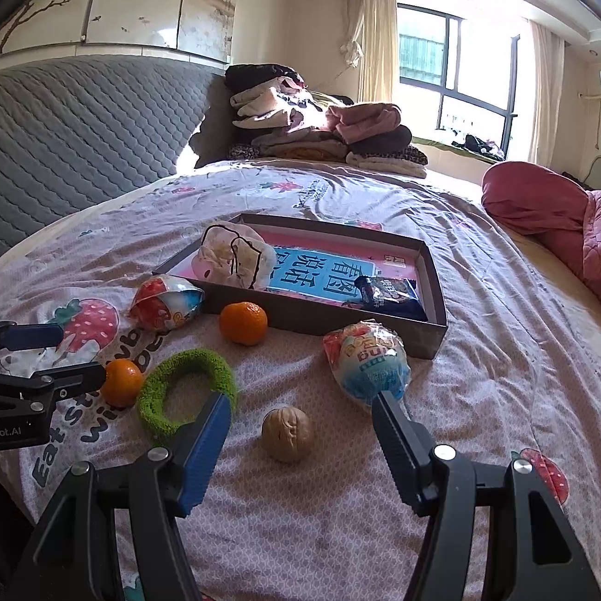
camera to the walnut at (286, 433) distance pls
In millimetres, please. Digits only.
155
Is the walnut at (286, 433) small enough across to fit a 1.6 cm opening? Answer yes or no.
no
